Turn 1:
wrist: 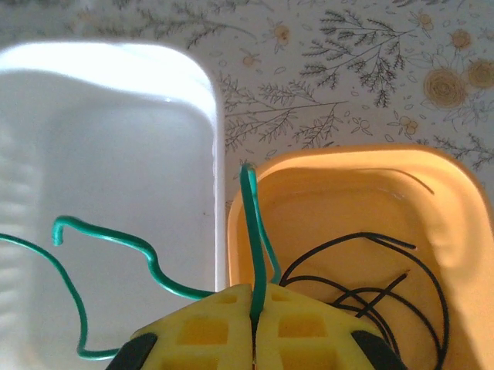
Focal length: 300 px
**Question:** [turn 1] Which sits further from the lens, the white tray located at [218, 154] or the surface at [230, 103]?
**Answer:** the surface at [230, 103]

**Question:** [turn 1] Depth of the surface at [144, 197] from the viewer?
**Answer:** roughly 235 mm

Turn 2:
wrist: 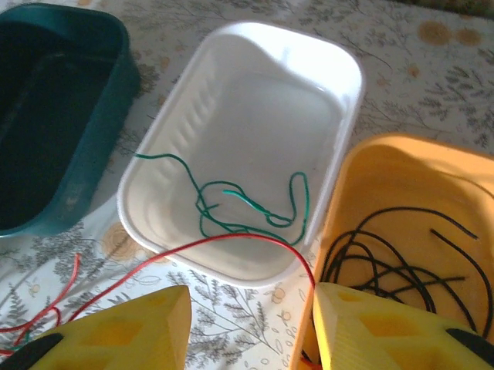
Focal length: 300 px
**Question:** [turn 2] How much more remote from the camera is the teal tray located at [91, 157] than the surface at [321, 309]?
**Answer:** roughly 196 mm

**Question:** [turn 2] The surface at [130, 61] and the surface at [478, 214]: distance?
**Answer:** roughly 377 mm

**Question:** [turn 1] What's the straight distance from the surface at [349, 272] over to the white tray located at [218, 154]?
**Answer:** roughly 139 mm

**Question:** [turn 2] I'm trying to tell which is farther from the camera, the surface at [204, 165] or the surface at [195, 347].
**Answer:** the surface at [204, 165]

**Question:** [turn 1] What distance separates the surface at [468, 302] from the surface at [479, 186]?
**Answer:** roughly 79 mm

